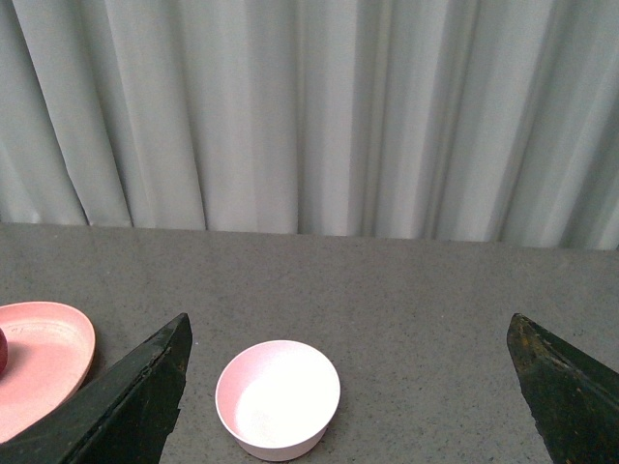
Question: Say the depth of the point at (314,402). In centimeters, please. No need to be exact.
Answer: Depth: 41 centimeters.

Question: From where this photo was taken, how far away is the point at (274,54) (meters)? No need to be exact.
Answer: Close to 0.57 meters.

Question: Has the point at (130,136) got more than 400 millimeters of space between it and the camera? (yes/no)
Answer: Yes.

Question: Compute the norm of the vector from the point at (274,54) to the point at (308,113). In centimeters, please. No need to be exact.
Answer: Roughly 11 centimeters.

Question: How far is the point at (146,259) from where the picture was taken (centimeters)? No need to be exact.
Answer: Roughly 64 centimeters.

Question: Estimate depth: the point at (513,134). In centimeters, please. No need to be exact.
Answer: The camera is 61 centimeters from the point at (513,134).

